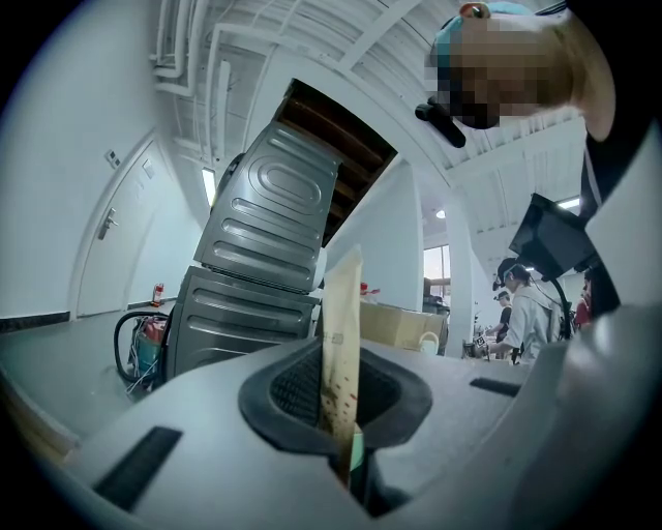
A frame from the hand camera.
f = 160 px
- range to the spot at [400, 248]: 1.309 metres.
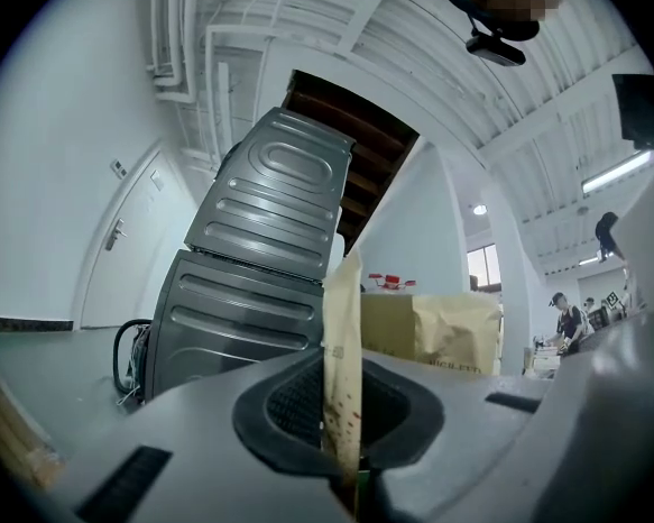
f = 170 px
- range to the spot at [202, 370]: 0.362 metres.
